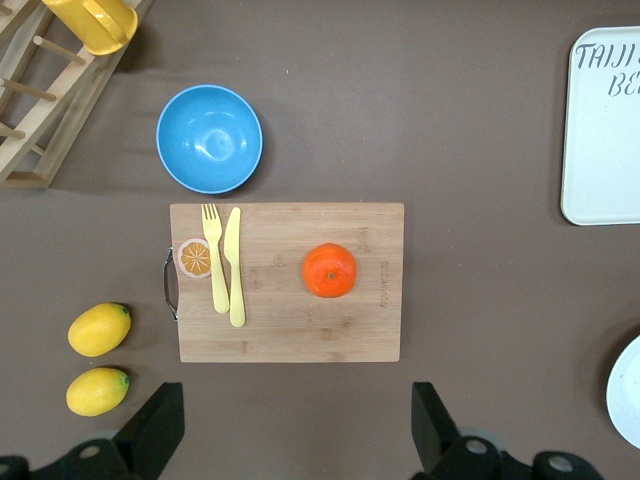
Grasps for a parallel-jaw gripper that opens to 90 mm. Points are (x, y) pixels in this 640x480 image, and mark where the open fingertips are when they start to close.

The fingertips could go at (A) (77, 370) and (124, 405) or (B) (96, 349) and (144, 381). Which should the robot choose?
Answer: A

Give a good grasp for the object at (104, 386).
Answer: [[78, 371], [123, 406]]

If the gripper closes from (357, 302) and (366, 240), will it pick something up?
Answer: No

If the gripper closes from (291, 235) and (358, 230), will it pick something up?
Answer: No

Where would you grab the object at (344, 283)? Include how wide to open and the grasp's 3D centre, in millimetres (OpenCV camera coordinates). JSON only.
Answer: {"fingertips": [[296, 273], [362, 265]], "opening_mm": 89, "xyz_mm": [9, 34, 525]}

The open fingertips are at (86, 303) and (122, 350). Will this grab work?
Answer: Yes

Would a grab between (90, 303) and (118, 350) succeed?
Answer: Yes

